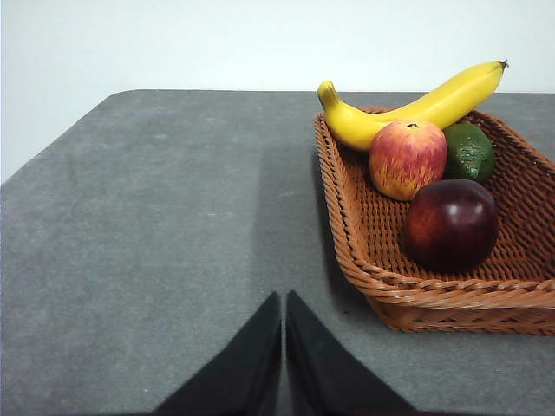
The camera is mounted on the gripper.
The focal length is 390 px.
Robot, how far forward along the gripper's axis is the plum near (452, 224) from your fingertips (inches)? Round it. Number only.
=> 6
Question for the scene: gripper goes 20 inches ahead in its facing direction — is the banana near (417, 108) still beyond it?
=> No
I want to know the distance between the gripper fingertips and the red-and-yellow apple near (408, 158). (in inches) Round it. Number only.
=> 10
What left/right and up/down correction puts the banana near (417, 108) dead ahead of the jaws (inches)? Round it.
=> 5 to the right, 1 up
How far does the TCP still need to travel forward to reach the level of the brown wicker basket near (346, 217) (inches)? Round it. Number only.
=> 5
I'm aiming for the brown wicker basket near (346, 217): left or right from here?
=> right
How far are the fingers' ends from the dark green fruit near (470, 152) (inches)? Round it. Number only.
=> 12
